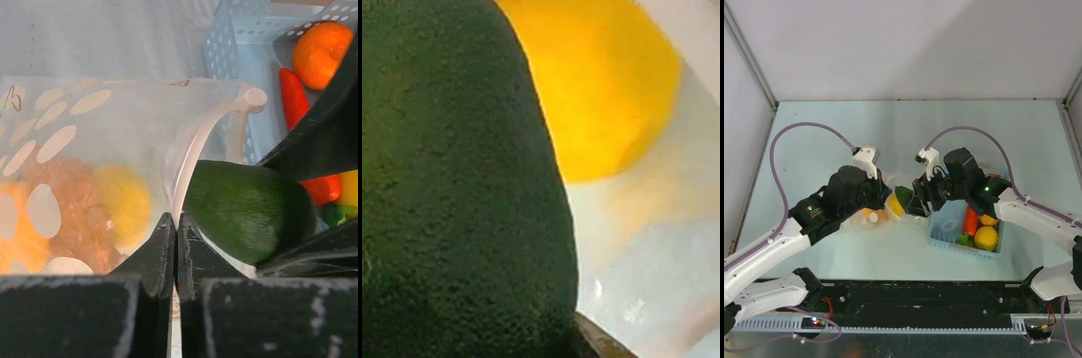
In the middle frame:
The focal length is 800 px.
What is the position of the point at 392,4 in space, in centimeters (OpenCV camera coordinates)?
(-2.2, -2.5, 11.7)

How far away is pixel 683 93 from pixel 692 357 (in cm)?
9.0

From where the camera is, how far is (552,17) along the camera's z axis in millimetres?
217

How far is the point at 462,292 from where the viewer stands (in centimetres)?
10.9

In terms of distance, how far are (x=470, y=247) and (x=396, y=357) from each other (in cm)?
1.8

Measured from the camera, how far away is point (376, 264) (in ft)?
0.348

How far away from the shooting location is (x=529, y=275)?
0.383 ft

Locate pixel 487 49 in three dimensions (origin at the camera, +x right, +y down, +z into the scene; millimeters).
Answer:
(-8, -19, 120)

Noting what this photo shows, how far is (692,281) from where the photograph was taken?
0.279 meters

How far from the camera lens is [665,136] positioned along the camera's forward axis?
28.8 centimetres

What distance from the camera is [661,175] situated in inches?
11.29

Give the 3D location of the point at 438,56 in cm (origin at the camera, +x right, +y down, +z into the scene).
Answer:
(-1.5, -1.7, 11.4)

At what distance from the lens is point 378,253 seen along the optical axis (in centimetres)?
10.6

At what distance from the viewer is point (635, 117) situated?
9.11 inches
